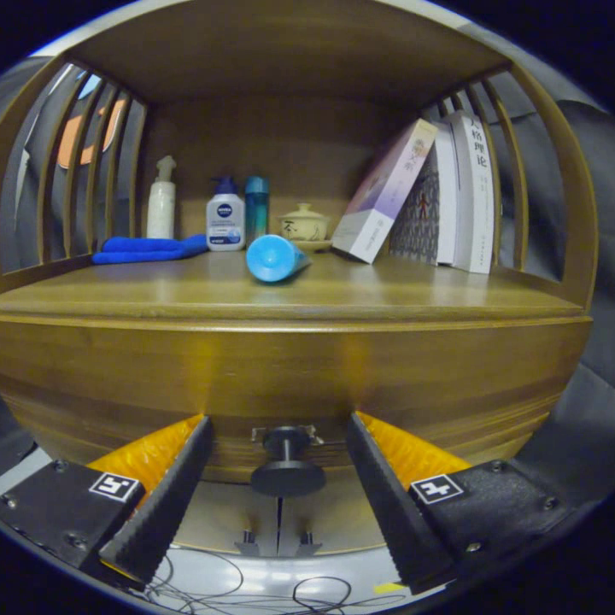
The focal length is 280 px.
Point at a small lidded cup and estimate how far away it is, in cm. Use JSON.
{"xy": [303, 224], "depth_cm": 36.5}
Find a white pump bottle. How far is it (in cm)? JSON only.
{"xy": [161, 203], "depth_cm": 37.5}
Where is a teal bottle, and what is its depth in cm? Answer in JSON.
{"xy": [256, 205], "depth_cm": 40.9}
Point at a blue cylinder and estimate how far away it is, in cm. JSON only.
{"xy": [275, 257], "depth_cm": 15.9}
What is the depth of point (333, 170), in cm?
41.3
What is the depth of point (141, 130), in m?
0.336
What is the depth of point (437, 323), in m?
0.125
